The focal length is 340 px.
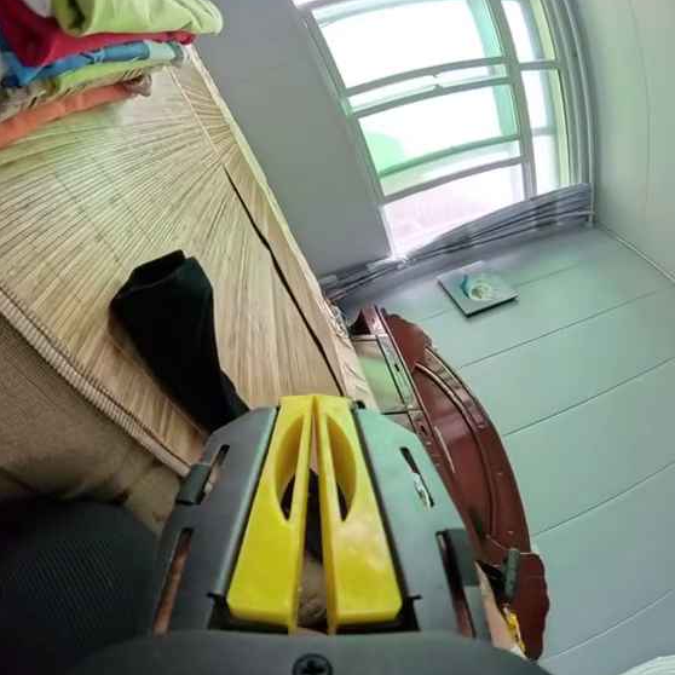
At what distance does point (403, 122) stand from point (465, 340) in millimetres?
2095

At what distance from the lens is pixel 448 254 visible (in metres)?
3.676

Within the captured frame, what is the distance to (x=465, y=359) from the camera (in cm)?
289.6

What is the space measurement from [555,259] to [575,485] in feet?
8.589

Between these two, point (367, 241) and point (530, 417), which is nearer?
point (530, 417)

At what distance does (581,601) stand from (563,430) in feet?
3.988

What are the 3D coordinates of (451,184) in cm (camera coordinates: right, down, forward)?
(118.3, -162.1, 333.7)

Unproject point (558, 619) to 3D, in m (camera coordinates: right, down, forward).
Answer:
(1.358, 1.553, 1.286)

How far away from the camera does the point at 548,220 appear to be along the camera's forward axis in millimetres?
3631

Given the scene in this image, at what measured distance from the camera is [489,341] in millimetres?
2947

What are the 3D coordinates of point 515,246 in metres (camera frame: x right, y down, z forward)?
(2.112, -1.152, 3.765)

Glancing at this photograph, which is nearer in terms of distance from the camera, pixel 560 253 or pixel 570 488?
pixel 570 488

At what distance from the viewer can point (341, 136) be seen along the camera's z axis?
277.3cm

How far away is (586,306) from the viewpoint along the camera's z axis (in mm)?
2874

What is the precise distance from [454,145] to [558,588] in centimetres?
375.9

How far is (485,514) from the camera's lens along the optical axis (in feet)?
5.888

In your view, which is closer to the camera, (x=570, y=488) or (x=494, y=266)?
(x=570, y=488)

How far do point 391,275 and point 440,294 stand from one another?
0.569m

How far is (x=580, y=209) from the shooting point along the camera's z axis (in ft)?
11.711

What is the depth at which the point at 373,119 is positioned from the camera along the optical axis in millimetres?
2811

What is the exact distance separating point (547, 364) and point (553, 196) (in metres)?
2.225
